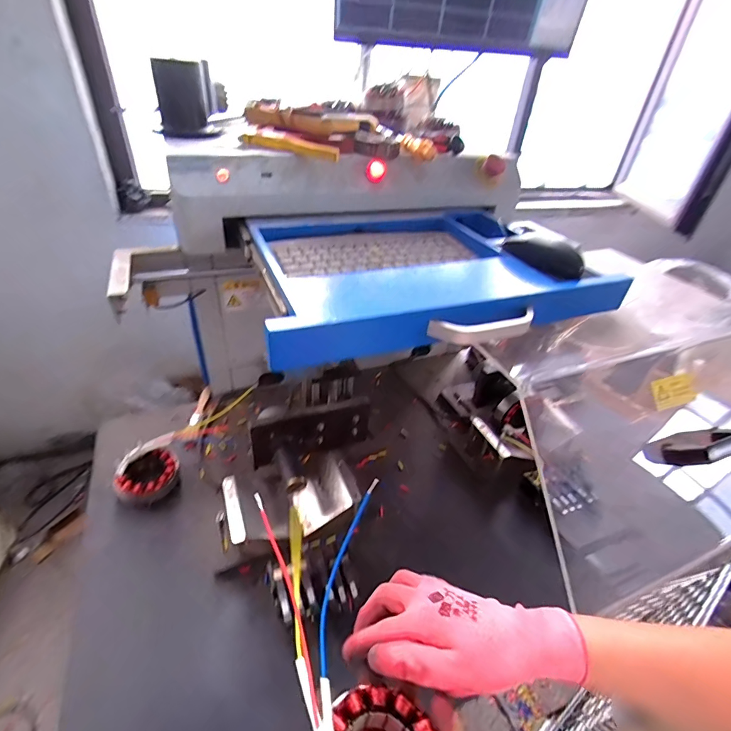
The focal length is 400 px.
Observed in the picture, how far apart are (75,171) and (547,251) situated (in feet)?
4.218

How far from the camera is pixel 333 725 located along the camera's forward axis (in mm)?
272

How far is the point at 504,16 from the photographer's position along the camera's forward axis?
747 mm

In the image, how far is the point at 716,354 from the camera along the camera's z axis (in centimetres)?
130.8

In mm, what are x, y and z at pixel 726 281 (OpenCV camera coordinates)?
(1362, -317, 1516)

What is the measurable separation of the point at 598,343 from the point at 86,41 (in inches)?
70.05

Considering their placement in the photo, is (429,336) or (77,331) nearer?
(429,336)

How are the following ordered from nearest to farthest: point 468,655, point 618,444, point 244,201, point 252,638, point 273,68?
point 468,655 < point 252,638 < point 244,201 < point 618,444 < point 273,68

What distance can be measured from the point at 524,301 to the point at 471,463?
0.345 metres

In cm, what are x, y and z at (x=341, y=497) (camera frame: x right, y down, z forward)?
(-3.5, 19.3, 58.5)

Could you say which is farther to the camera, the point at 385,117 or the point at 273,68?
the point at 273,68

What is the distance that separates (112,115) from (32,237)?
17.55 inches

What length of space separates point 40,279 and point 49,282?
0.92 inches

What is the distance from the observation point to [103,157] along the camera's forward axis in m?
1.138

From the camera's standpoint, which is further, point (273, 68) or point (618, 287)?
point (273, 68)

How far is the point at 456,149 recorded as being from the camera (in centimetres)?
72.6

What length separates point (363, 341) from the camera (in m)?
0.422

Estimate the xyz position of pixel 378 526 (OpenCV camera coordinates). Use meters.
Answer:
(0.020, 0.248, 0.618)

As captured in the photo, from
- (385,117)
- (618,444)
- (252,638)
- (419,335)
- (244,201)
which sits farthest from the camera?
(618,444)

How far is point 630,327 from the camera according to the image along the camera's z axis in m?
1.415

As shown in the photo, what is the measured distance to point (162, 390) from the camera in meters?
1.407

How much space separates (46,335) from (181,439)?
110.1cm

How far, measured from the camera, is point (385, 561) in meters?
0.575
